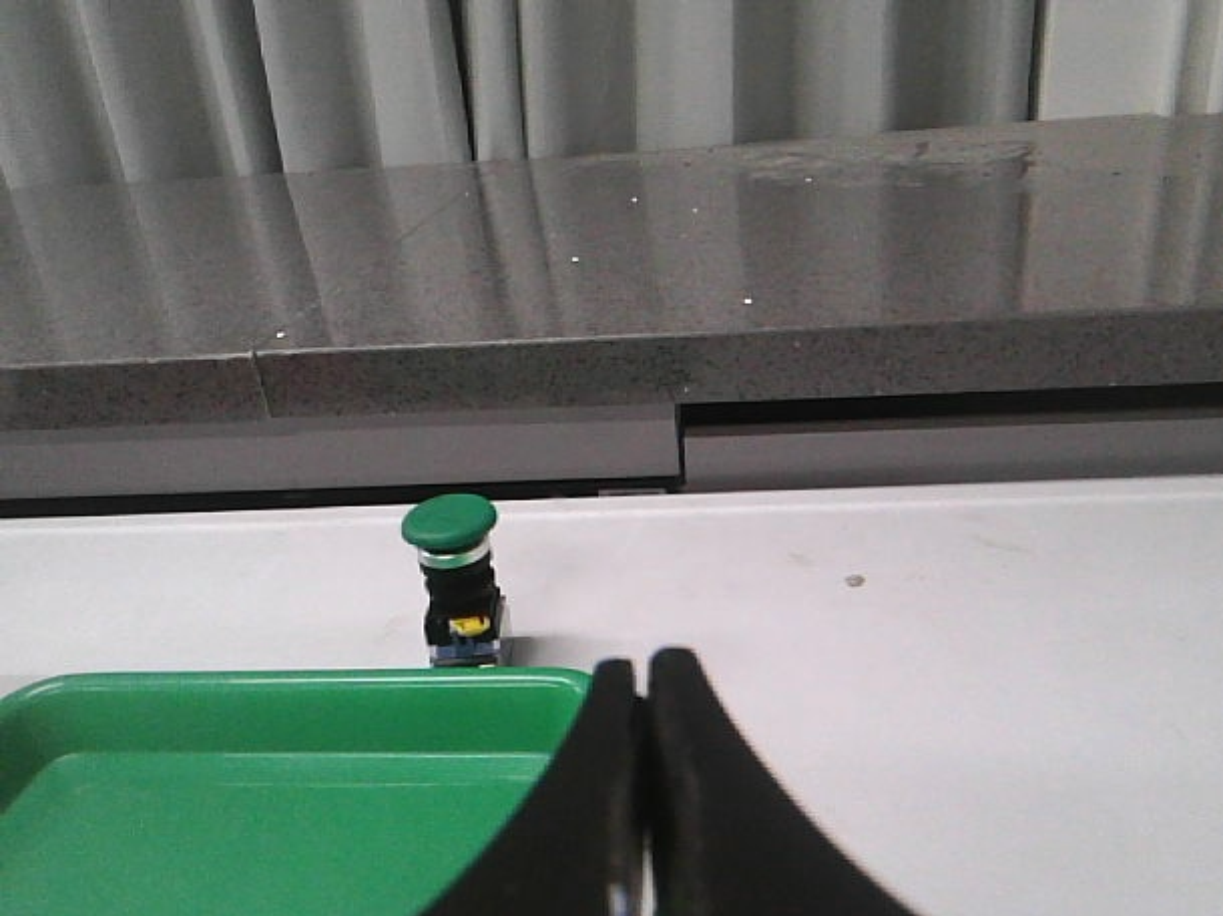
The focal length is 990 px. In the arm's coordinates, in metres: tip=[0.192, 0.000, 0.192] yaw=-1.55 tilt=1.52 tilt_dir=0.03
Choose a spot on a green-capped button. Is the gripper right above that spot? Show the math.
Green-capped button: pixel (454, 579)
Where the gripper would land: below the picture
Gap right in the picture ≈ -0.087 m
Gap up in the picture ≈ 0.245 m
Picture right, in the arm's axes = (cos(yaw), sin(yaw)) = (cos(-1.55), sin(-1.55)) = (0.021, -1.000)
Picture up, in the arm's axes = (-sin(yaw), cos(yaw)) = (1.000, 0.021)
Move = gap right × picture right + gap up × picture up = -0.087 × (0.021, -1.000) + 0.245 × (1.000, 0.021) = (0.243, 0.092) m
New position = tip + move = (0.192, 0.000) + (0.243, 0.092) = (0.435, 0.092) m
Distance to move = √(0.243² + 0.092²) = 0.260 m
Lined up (within 0.02 m)? 0.260 ≥ 0.02, so no
